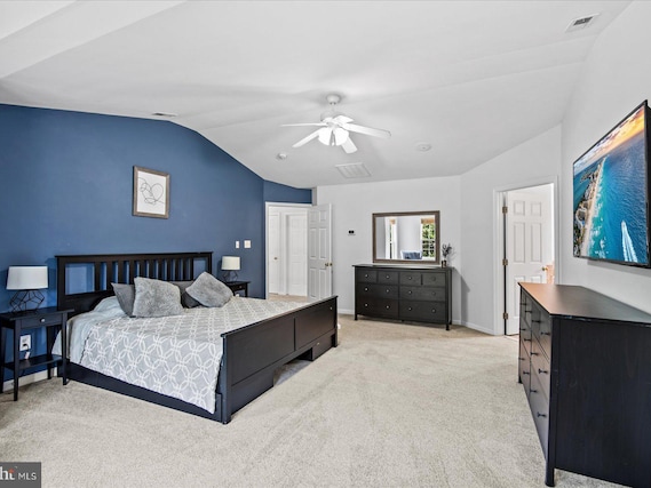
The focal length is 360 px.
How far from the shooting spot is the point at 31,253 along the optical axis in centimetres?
325

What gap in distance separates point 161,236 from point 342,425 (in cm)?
316

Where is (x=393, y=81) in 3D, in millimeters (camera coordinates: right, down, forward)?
(571, -1370, 3041)

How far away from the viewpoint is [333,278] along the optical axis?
655cm

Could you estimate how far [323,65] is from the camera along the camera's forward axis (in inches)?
106

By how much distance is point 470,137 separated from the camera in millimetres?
4365

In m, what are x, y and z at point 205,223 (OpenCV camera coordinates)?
(-1.67, -0.29, 5.03)

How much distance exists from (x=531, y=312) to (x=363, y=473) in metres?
1.68

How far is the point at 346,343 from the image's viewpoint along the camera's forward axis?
178 inches

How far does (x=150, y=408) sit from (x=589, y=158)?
3760 mm

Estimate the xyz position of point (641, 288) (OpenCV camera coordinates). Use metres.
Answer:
(1.75, 0.25, 1.98)

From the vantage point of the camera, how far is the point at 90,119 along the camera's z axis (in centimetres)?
370

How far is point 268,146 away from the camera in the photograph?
16.5 ft

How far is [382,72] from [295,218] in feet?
18.5

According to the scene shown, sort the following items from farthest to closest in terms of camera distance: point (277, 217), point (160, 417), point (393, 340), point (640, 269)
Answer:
point (277, 217) → point (393, 340) → point (160, 417) → point (640, 269)

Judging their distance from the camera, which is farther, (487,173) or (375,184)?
(375,184)

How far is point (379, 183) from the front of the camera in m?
6.16

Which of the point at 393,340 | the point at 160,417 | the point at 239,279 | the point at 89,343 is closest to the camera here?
the point at 160,417

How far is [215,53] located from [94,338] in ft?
8.45

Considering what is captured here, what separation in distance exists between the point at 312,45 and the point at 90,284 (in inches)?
124

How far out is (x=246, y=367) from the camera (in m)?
2.81

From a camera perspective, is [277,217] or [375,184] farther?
[277,217]
